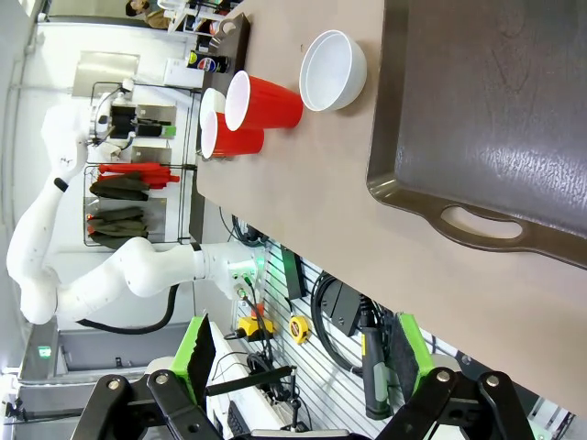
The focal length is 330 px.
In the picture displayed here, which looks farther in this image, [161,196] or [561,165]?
[161,196]

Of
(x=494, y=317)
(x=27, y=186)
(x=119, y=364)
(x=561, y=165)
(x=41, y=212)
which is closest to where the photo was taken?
(x=561, y=165)

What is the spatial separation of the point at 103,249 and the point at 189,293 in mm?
1485

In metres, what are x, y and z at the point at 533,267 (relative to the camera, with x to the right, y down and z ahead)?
(0.202, 0.034, 0.228)

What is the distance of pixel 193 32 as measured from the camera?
290.9 centimetres

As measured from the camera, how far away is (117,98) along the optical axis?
0.677 metres

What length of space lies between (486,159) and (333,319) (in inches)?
19.53

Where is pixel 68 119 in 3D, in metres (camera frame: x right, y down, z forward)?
(-0.521, -0.248, 0.612)

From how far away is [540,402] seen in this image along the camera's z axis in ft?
0.993

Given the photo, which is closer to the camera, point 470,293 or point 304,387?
point 470,293

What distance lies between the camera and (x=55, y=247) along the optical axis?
3.564m

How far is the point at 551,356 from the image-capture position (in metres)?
0.203

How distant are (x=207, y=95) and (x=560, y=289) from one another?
86.5 cm

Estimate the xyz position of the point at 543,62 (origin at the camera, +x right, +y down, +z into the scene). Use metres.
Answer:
(0.212, -0.140, 0.199)

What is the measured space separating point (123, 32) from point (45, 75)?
3.702 feet

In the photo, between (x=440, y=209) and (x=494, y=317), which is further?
(x=440, y=209)

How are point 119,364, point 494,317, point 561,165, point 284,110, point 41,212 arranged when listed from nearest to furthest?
1. point 561,165
2. point 494,317
3. point 284,110
4. point 41,212
5. point 119,364

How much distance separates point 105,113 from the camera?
2.097 ft

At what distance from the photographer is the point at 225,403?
111.9 centimetres

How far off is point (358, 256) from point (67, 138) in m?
0.683

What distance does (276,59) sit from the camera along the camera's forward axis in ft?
2.014

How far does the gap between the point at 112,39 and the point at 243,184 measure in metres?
3.951

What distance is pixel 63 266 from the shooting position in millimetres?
3691
